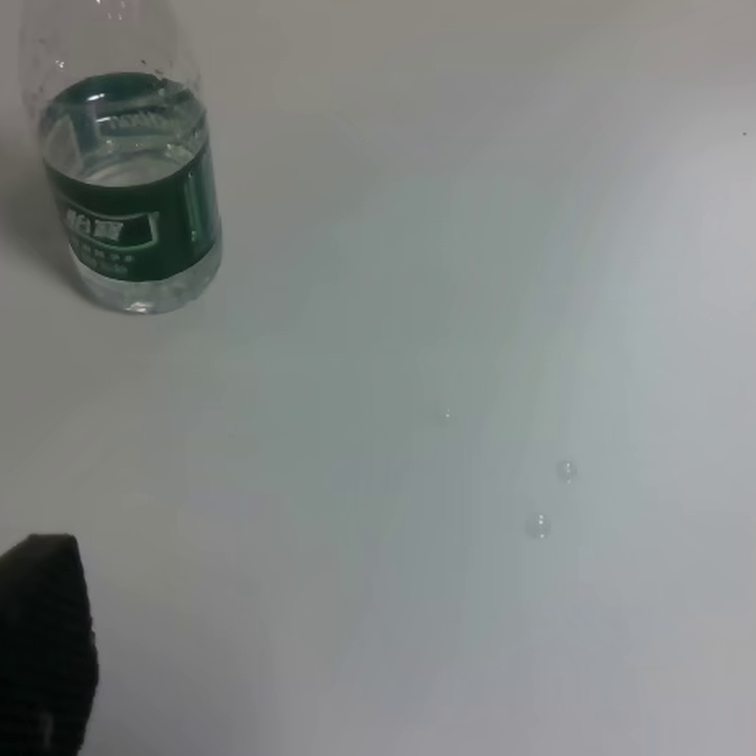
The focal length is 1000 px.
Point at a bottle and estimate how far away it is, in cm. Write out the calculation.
Location: (110, 76)
Edges: (41, 151), (206, 120)
Span in the image = sqrt((206 - 41)**2 + (151 - 120)**2) = 168 px
True span ~ 5.7 cm
Depth = focal length * true span / span in the image = 1000 * 5.7 / 168 = 33.9 cm
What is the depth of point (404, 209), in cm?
46.4
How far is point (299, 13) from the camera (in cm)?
54.8
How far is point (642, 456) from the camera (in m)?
0.39
